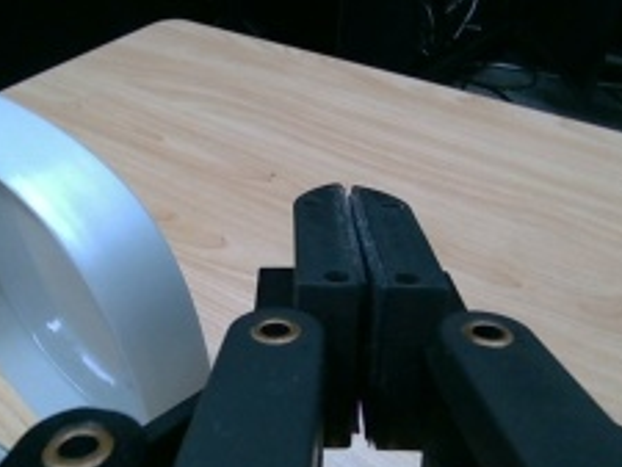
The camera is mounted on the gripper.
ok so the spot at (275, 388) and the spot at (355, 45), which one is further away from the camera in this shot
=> spot at (355, 45)
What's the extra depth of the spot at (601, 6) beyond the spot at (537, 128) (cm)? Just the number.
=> 94.1
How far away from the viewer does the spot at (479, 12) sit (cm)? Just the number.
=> 172.0
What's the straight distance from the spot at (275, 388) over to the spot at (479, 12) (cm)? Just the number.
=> 184.7
